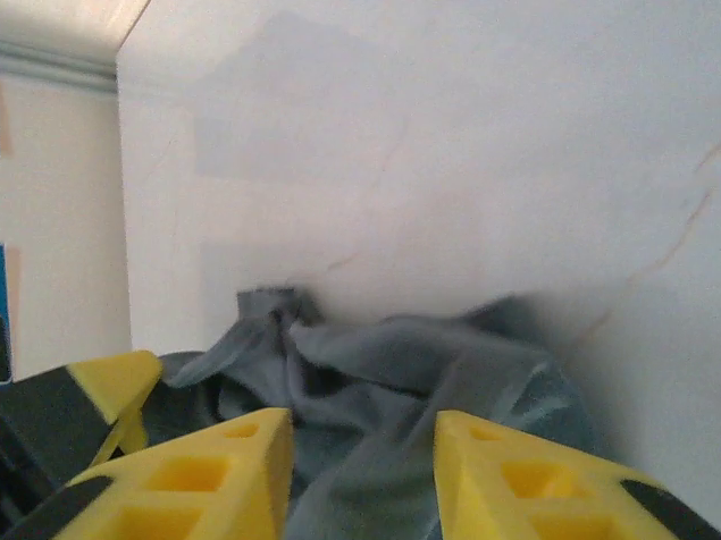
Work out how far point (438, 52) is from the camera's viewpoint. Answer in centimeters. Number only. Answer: 18.4
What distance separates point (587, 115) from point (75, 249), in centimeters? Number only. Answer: 65.2
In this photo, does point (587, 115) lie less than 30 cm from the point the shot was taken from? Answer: yes
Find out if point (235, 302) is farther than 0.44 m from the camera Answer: no
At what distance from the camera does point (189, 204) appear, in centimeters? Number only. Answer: 40.5
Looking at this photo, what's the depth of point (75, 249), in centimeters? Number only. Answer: 60.1
